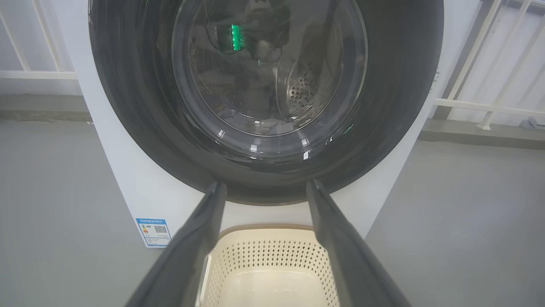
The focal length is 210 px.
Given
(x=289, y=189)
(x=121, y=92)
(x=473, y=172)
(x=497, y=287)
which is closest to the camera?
(x=121, y=92)

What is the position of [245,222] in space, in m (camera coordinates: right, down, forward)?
(-0.070, 0.143, 0.502)

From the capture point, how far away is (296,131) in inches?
15.86

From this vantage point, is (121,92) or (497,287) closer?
(121,92)

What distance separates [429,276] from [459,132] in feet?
4.02

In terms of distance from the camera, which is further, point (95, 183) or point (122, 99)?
point (95, 183)

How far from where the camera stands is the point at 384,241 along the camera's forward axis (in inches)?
25.73

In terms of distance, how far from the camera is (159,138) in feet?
1.12

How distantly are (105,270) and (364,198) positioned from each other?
0.66 meters

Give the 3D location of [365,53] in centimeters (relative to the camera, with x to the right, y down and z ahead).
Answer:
(13.9, -16.7, 31.1)

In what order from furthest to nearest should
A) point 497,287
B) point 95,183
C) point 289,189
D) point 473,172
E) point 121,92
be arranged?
point 473,172 → point 95,183 → point 497,287 → point 289,189 → point 121,92

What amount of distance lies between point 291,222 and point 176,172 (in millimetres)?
293

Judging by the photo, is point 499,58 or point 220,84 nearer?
point 220,84

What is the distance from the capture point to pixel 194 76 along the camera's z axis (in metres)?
0.34

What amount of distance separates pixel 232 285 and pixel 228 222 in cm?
15.9

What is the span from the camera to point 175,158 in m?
0.36

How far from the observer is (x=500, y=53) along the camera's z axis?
1.19m

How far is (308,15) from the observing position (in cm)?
29.1

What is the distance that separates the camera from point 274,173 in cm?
40.5

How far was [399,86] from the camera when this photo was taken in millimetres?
323

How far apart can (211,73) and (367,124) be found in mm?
278

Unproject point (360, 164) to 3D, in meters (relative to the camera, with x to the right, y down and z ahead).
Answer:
(0.165, 0.001, 0.397)

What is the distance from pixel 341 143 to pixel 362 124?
0.05 metres
